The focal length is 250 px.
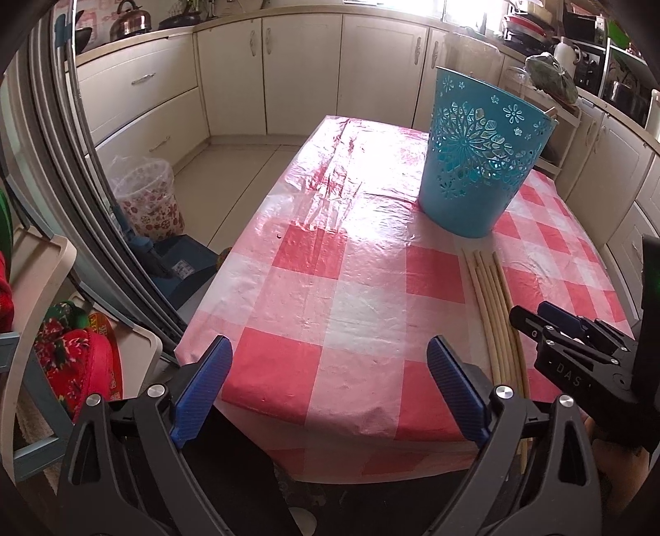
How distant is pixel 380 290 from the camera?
0.194m

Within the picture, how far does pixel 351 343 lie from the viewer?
0.163m

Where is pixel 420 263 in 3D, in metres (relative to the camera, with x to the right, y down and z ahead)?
(0.082, -0.004, 0.215)

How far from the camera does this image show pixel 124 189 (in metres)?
0.622

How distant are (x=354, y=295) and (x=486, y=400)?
5.18 inches

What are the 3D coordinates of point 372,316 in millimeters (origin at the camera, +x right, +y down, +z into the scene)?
(32, 35, 178)

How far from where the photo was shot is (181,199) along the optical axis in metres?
0.962

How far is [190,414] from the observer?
2.57 inches

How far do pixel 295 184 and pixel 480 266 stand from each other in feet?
0.706

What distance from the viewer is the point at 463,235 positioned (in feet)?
0.795

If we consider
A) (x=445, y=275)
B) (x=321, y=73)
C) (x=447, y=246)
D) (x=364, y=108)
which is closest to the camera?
(x=445, y=275)

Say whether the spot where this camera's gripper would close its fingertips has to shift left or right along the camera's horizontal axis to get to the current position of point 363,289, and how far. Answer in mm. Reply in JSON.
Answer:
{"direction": "right", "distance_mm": 27}

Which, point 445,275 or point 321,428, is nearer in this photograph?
point 321,428

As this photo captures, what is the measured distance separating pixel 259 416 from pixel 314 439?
0.131 feet

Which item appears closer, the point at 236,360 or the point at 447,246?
the point at 236,360

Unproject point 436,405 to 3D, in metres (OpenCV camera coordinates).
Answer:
(0.069, 0.088, 0.135)

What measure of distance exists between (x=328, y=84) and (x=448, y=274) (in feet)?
3.718

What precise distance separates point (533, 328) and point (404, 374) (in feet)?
0.352

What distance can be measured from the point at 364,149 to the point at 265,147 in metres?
1.109

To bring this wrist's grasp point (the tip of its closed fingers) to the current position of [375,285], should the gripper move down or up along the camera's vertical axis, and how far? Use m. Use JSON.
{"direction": "up", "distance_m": 0.021}

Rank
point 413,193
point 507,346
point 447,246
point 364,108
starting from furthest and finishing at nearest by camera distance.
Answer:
point 364,108 → point 413,193 → point 447,246 → point 507,346

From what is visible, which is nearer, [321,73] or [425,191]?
[425,191]

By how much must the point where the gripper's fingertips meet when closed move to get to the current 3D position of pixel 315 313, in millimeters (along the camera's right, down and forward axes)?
(-9, -3, 45)

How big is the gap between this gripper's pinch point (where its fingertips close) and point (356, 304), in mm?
57

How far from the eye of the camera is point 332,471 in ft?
0.608

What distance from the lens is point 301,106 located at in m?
1.056

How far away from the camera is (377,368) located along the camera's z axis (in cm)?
15.2
